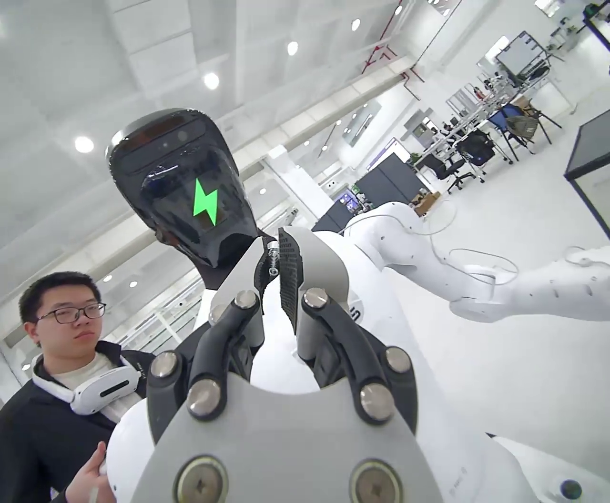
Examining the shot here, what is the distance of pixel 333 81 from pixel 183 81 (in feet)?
12.726

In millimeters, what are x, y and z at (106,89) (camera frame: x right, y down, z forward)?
(-2614, -2179, 3100)

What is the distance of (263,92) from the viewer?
489.6 cm

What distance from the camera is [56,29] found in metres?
2.253

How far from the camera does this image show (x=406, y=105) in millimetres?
6133

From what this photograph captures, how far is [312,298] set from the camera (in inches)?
3.39

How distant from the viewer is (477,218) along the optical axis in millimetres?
2661

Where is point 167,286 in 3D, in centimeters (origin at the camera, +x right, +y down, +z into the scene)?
(-325.6, 113.0, 597.0)

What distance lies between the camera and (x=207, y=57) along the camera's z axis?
369.8 cm

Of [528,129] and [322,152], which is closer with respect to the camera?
[528,129]

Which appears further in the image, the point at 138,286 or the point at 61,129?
the point at 138,286

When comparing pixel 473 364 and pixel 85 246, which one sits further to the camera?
pixel 85 246

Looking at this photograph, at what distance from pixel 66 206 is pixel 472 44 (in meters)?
9.051

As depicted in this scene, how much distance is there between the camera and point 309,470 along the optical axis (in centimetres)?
4.6

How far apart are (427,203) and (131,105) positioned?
17.186ft

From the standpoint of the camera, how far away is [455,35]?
4859 mm

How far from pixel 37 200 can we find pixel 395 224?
5283 millimetres

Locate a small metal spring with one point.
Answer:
[272, 260]
